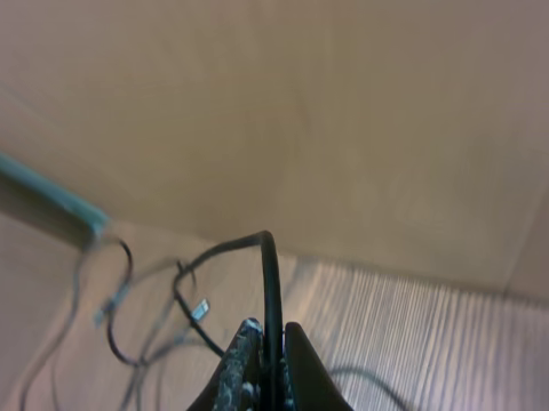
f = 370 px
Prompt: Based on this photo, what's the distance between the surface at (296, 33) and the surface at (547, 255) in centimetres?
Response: 23.6

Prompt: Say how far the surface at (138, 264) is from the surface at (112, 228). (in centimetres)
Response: 10.5

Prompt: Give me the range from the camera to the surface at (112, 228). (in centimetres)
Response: 63.6

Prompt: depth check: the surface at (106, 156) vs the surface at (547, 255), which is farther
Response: surface at (106, 156)

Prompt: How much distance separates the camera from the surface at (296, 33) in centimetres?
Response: 15.9

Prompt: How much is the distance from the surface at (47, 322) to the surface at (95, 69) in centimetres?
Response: 50.9

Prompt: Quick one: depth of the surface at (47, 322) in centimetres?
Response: 58.8

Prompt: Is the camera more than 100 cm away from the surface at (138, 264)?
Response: No

